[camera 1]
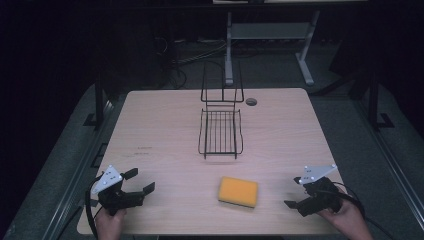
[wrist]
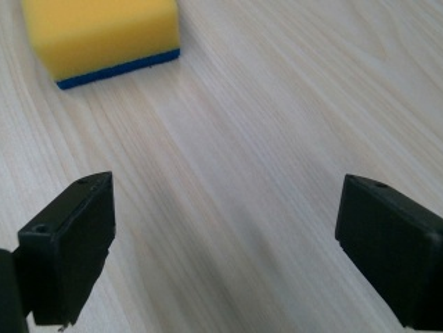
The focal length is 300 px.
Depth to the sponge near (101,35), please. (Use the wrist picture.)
13.4 cm
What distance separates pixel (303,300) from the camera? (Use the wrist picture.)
13.3 cm
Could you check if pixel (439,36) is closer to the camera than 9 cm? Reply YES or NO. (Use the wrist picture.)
NO
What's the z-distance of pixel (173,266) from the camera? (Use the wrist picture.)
13.3 cm
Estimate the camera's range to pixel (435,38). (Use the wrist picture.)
18.9 cm
